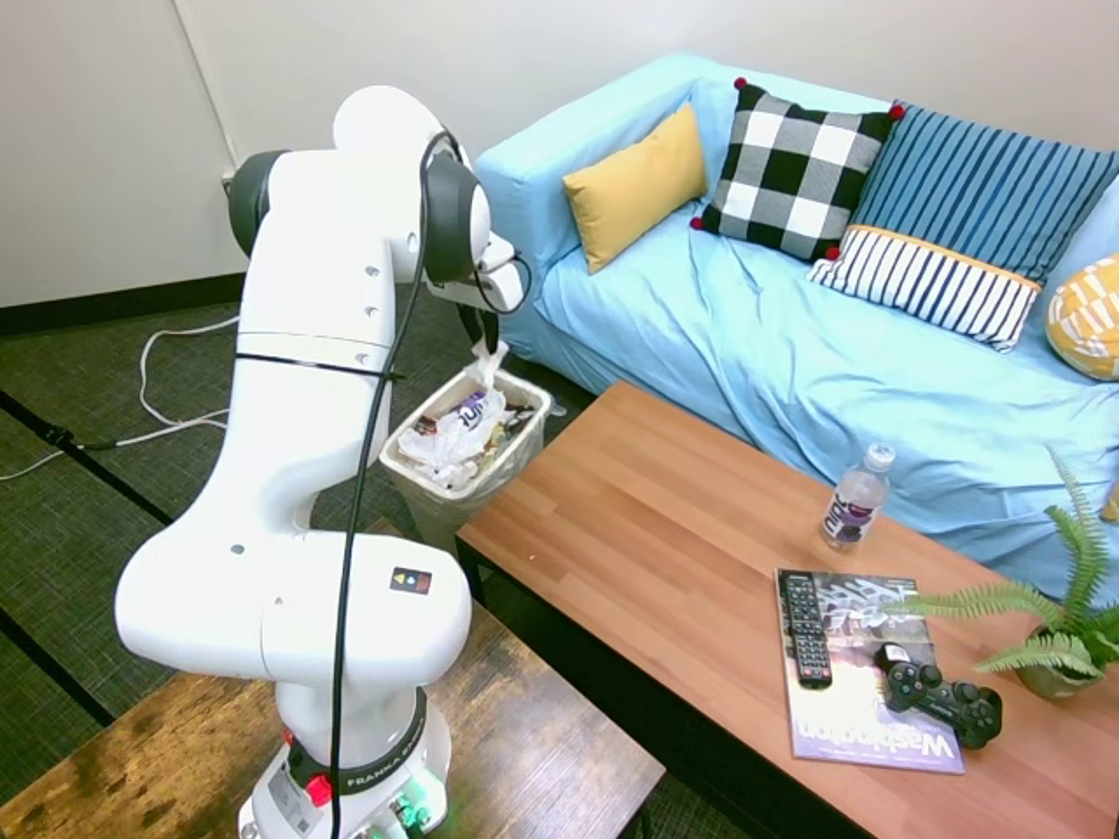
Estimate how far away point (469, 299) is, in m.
1.13
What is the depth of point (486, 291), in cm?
108.2
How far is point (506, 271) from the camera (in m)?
1.06
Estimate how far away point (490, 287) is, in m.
1.07
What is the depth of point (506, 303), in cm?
106.5
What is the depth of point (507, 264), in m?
1.06
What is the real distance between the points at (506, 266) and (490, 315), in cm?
10.7
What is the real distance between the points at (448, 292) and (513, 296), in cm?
14.5
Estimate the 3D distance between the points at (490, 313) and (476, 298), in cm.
3.9
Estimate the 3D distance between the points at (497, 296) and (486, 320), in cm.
7.8
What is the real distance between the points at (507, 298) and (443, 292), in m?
0.16
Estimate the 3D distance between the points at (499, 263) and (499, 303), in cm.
6.5
